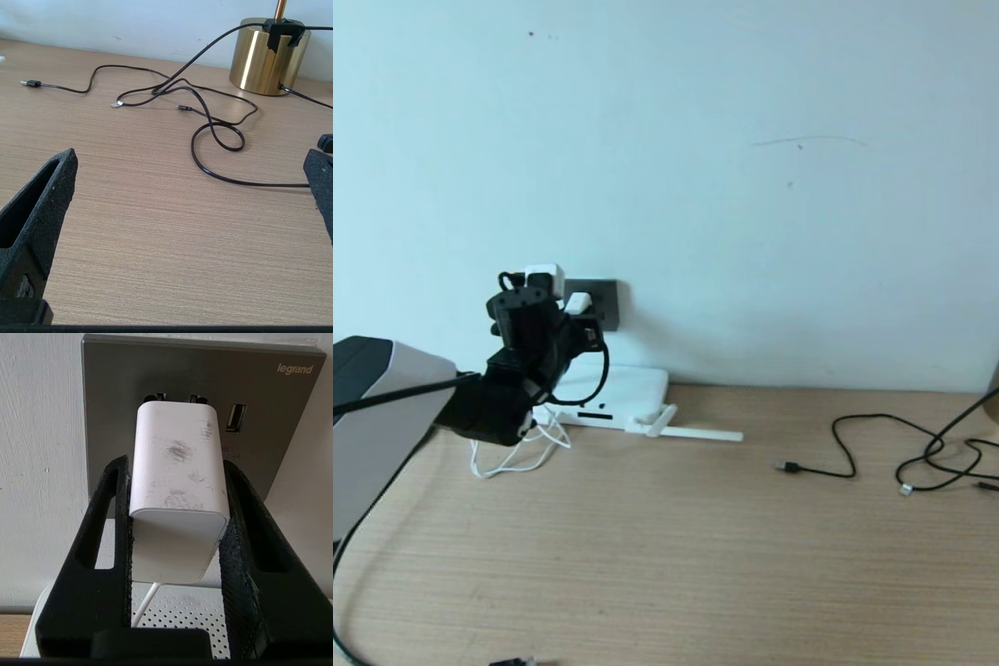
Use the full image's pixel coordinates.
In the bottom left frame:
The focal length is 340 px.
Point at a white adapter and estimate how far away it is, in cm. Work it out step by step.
Location: (178, 467)
Opposite edges: (131, 492), (226, 492)
Size in the image = 226 − 131 = 95 px
Actual size ≈ 2.9 cm
Depth = focal length × actual size / size in the image = 340 × 2.9 / 95 = 10.4 cm
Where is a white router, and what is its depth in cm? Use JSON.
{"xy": [183, 614], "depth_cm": 21.5}
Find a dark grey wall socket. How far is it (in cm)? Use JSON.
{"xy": [120, 395], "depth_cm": 13.1}
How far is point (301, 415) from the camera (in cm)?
13.8
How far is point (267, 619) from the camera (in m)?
0.070
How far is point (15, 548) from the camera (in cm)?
20.5
